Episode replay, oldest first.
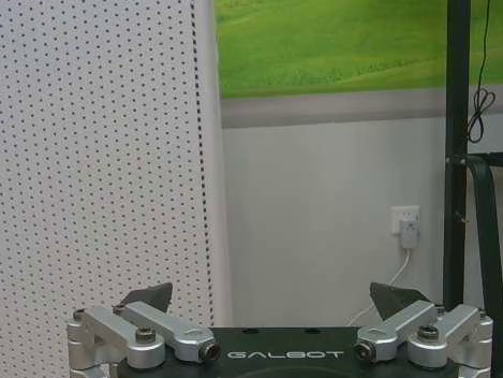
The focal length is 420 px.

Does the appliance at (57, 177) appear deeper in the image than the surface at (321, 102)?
no
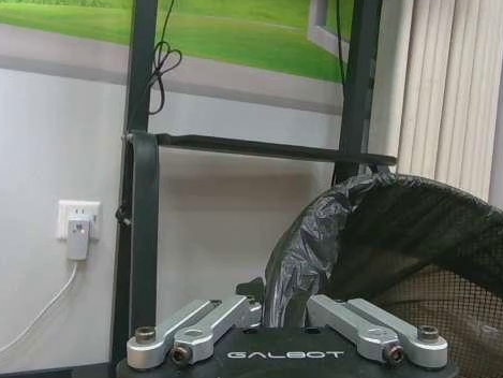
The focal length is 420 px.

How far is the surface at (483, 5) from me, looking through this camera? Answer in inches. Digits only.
43.7
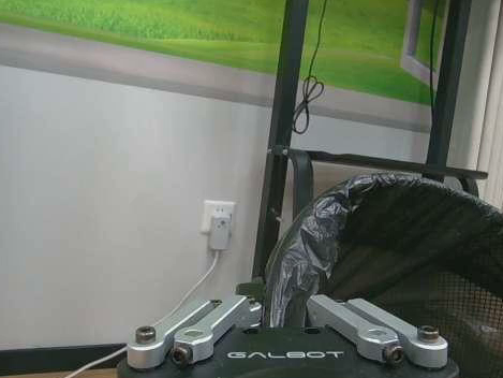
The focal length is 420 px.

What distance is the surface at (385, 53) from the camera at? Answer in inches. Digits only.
48.7
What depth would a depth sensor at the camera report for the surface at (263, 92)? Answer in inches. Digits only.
43.7
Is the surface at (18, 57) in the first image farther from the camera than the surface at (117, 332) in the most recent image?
no
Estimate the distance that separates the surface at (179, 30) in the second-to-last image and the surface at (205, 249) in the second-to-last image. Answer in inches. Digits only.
20.2
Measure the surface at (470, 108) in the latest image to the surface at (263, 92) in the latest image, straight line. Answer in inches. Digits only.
24.7
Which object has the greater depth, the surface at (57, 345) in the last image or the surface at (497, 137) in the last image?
surface at (497, 137) in the last image
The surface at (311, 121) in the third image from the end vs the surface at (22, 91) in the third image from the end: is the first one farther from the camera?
yes
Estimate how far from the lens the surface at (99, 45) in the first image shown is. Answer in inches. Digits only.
26.9
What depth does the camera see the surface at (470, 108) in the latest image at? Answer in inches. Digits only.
48.8
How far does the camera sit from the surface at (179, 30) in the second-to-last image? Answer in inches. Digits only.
37.6
